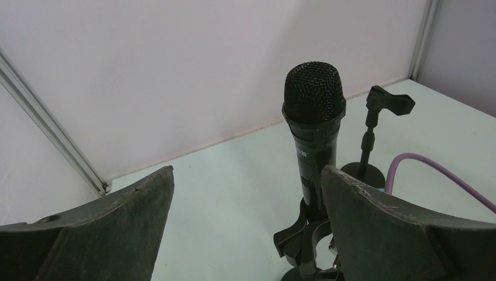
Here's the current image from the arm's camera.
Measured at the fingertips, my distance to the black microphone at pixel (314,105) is 78 millimetres.
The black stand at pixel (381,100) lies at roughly 455 millimetres from the camera.
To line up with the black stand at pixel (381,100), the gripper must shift right.
